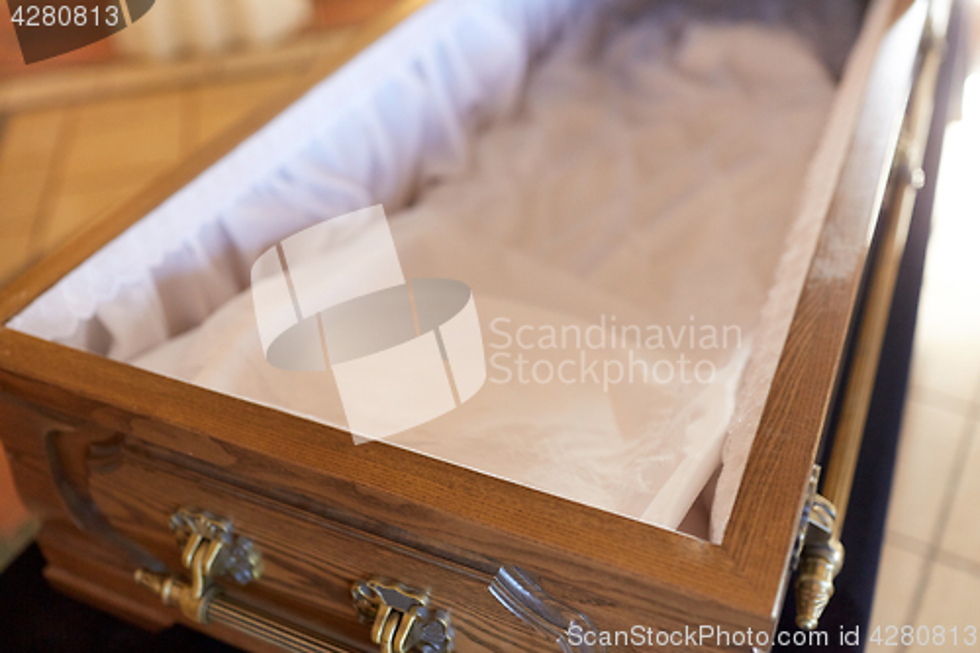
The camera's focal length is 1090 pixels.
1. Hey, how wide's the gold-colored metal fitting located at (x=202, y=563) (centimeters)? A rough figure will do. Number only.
8
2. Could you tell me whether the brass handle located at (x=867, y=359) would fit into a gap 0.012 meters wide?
No.
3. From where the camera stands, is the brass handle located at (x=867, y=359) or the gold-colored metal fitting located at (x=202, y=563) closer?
gold-colored metal fitting
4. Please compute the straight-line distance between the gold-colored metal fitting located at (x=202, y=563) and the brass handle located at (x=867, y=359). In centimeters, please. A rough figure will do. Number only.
73
